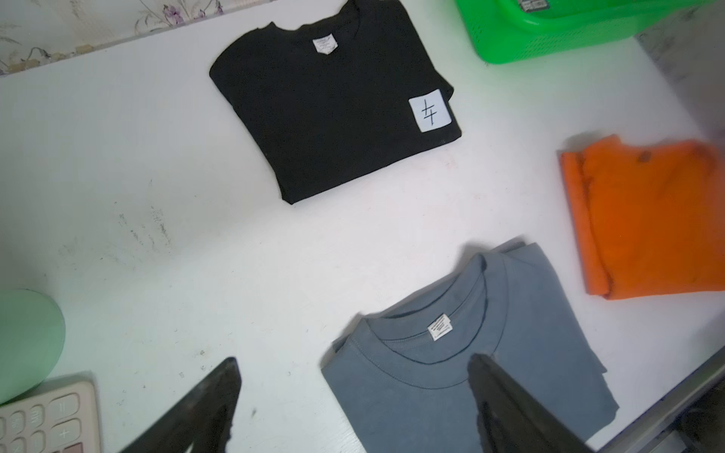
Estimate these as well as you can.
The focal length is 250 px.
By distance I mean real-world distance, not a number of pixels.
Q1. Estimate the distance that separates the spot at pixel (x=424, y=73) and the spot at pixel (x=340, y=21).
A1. about 14.4 cm

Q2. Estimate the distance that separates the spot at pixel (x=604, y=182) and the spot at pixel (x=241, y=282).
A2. about 50.3 cm

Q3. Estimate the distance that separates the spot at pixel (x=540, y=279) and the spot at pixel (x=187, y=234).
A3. about 43.7 cm

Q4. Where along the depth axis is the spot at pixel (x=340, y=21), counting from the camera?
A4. about 37.3 cm

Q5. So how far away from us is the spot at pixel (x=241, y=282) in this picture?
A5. about 30.0 cm

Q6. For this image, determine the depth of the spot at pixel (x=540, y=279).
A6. about 31.8 cm

